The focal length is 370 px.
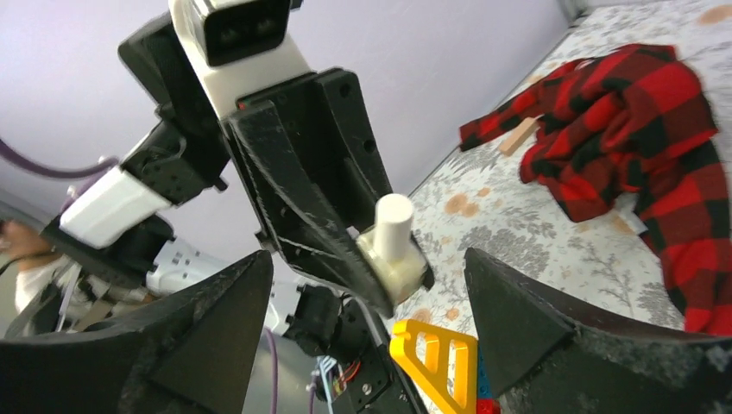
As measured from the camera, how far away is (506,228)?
21.85 inches

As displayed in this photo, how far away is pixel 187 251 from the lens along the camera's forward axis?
500mm

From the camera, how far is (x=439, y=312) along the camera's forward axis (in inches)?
21.52

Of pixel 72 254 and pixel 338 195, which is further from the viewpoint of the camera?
pixel 72 254

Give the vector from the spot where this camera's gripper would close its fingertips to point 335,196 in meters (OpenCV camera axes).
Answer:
(-0.020, -0.028, 0.082)

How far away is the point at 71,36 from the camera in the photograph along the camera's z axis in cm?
58.7

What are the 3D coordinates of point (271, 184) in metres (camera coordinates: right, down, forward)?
(-0.048, -0.013, 0.184)

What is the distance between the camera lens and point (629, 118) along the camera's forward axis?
367 mm

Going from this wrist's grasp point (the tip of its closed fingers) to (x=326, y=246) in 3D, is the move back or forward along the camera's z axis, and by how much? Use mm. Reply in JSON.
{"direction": "forward", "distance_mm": 44}

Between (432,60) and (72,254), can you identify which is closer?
(72,254)

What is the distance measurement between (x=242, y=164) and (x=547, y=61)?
0.736m

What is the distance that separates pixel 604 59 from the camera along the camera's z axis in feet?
1.349

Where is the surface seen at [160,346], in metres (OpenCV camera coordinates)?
(-0.040, 0.026, 0.070)

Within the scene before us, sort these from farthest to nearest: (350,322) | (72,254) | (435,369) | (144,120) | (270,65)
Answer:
1. (144,120)
2. (350,322)
3. (72,254)
4. (435,369)
5. (270,65)

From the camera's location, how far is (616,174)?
413 millimetres

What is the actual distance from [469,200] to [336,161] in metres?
0.471

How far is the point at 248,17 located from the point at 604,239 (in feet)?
1.478

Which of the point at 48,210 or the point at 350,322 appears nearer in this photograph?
the point at 350,322

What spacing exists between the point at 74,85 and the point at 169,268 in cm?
39.2

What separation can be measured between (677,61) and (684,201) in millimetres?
132

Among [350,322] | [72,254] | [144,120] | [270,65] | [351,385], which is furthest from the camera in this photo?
[144,120]

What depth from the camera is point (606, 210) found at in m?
0.426

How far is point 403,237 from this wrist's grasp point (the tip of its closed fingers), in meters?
0.022

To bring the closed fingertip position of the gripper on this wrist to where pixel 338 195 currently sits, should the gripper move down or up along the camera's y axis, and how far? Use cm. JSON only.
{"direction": "up", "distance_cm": 2.8}

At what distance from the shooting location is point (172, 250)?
1.603 feet

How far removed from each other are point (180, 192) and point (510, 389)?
0.306 meters

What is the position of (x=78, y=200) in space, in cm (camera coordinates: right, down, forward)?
(-31.3, -1.2, 39.8)
